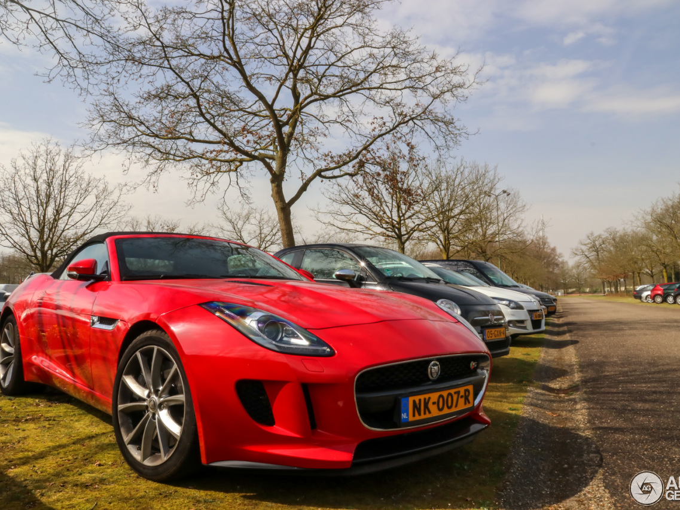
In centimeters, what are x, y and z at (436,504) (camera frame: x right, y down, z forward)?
(44, 115, 230)

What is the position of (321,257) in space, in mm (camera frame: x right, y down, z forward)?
(-251, 32, 6689)

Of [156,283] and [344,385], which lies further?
[156,283]

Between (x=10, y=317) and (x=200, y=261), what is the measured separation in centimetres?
220

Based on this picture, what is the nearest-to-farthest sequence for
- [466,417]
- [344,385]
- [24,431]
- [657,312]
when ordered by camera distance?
1. [344,385]
2. [466,417]
3. [24,431]
4. [657,312]

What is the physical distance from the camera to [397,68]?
12657mm

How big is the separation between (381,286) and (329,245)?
1.09 m

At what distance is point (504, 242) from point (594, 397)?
2747 cm

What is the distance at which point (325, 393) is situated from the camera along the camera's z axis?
2169 millimetres

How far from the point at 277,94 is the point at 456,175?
14.6 metres

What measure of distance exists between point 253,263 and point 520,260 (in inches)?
1543

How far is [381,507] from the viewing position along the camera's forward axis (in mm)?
2248

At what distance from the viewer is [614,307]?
994 inches

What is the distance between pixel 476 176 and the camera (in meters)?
26.6

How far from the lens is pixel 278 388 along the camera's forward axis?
2185mm

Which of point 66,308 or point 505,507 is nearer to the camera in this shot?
point 505,507

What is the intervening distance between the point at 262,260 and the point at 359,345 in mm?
1876

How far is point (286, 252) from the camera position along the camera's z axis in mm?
7328

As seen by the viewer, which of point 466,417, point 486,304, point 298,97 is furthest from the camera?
point 298,97

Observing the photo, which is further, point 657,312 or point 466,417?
point 657,312

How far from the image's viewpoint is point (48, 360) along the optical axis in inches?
147

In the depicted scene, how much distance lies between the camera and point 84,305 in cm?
324

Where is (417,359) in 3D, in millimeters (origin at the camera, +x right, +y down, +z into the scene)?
(371, 500, 2383)
